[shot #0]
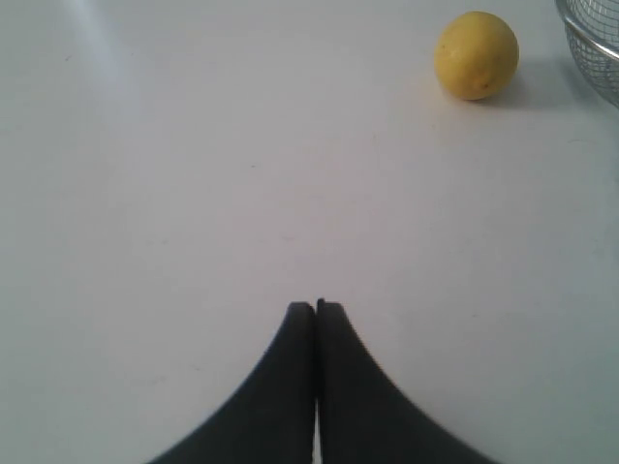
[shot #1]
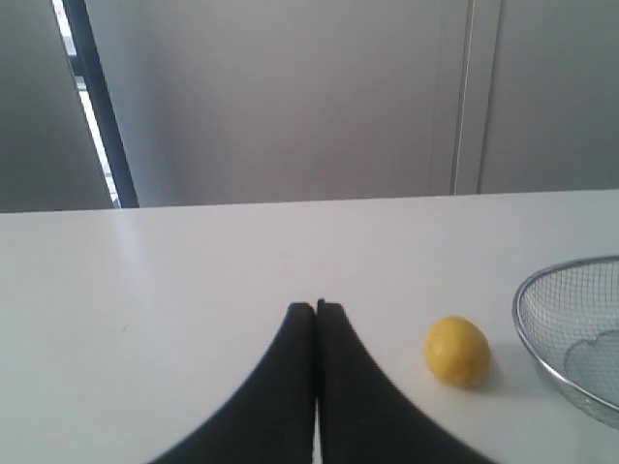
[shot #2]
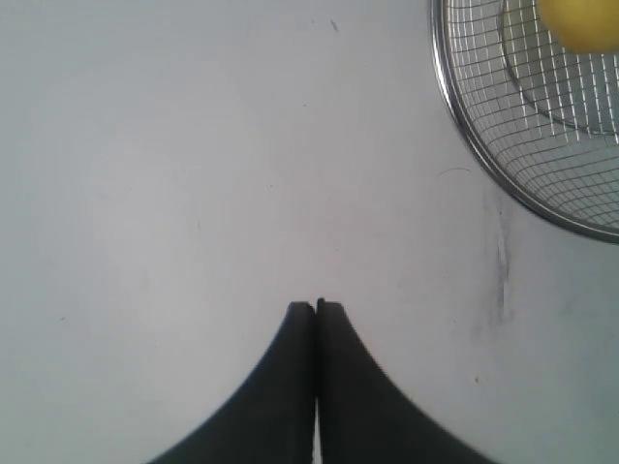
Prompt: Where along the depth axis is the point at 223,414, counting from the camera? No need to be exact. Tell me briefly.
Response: Close to 72 mm.

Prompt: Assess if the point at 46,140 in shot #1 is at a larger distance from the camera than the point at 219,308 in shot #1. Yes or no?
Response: Yes.

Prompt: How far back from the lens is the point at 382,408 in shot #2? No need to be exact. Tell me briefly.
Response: It's about 74 mm away.

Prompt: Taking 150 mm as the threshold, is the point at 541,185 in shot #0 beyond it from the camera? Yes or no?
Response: Yes.

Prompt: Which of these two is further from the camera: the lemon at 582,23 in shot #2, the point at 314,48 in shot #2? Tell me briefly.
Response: the point at 314,48 in shot #2

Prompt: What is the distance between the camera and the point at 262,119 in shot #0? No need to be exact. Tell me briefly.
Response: 350 mm.

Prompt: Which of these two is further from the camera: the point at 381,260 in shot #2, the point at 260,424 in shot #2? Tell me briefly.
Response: Farther: the point at 381,260 in shot #2

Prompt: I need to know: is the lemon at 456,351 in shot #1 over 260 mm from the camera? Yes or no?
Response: Yes.

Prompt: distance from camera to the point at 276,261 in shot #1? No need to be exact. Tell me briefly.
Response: Depth: 638 mm.

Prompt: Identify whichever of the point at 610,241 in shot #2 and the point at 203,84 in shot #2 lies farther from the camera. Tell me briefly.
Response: Farther: the point at 203,84 in shot #2

